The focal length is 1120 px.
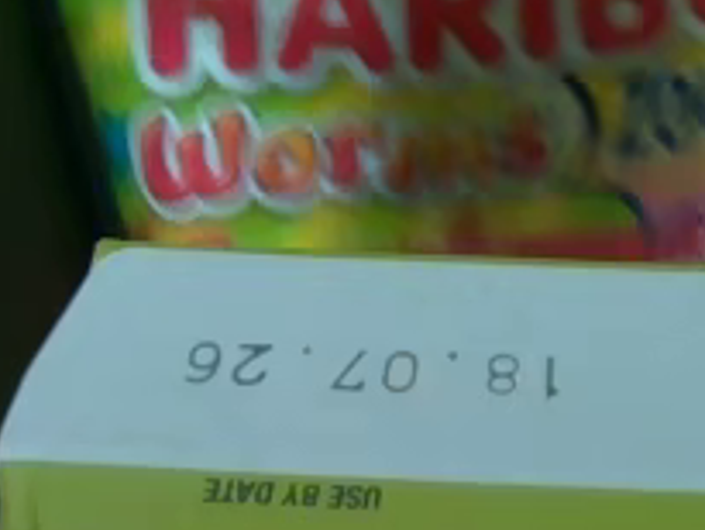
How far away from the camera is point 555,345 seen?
63 mm

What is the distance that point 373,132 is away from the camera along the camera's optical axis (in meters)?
0.186

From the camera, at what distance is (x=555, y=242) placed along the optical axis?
0.587ft

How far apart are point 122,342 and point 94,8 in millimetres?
136

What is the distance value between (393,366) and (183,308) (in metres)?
0.013

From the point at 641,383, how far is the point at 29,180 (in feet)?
0.444

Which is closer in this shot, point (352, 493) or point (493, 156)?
point (352, 493)

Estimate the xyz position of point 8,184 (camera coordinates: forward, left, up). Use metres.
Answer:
(0.170, 0.045, 0.011)

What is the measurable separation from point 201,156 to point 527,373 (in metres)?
0.133

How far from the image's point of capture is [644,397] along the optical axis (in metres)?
0.059

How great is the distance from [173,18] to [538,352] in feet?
0.458

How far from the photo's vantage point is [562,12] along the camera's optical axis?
182mm

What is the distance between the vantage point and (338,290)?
0.223 feet

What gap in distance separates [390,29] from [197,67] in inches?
1.21

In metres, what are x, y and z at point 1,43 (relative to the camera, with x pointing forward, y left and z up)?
(0.181, 0.049, 0.032)

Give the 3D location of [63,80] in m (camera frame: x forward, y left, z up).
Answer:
(0.199, 0.045, 0.030)

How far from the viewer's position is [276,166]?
0.187 meters

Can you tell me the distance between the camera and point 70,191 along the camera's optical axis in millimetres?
197

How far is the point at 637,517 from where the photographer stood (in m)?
0.055

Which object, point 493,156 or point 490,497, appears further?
point 493,156
